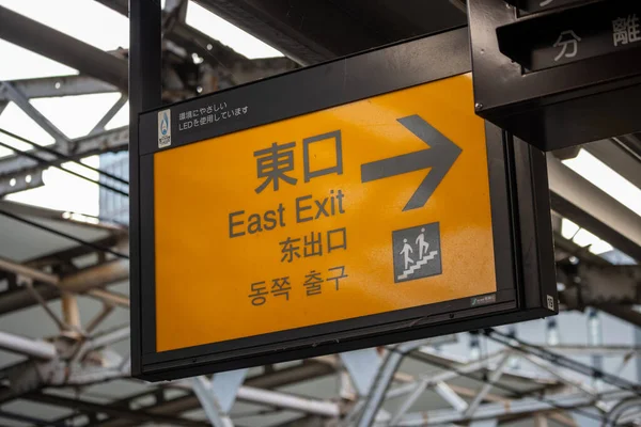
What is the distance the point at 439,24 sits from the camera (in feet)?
18.4

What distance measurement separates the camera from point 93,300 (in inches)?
599

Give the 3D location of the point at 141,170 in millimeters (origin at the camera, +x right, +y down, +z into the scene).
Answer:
(-724, -175, 4902)

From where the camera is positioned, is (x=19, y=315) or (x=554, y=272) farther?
(x=19, y=315)

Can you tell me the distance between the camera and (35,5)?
26.6 feet

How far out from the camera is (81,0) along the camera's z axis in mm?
7949

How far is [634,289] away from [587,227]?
10.8 feet

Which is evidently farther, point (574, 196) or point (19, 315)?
point (19, 315)

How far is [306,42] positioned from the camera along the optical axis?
222 inches

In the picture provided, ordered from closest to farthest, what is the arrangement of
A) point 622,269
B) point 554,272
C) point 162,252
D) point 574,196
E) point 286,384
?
point 554,272, point 162,252, point 574,196, point 622,269, point 286,384

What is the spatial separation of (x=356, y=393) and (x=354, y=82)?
13.0 m

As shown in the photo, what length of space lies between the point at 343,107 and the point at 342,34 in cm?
126

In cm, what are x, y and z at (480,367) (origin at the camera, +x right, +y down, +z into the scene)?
(219, 212, 1661)

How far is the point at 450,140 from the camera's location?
4172 millimetres

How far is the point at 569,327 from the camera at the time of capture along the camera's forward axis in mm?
21562

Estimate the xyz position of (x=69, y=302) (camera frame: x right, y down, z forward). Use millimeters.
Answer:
(-2879, 1025, 13930)

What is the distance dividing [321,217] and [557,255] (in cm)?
814

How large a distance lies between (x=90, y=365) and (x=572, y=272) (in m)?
5.50

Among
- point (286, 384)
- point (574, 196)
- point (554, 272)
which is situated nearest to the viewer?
point (554, 272)

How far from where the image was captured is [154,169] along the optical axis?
4883mm

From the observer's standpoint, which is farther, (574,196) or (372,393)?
(372,393)

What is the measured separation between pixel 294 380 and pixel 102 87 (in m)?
9.18

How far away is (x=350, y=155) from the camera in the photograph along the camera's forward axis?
172 inches
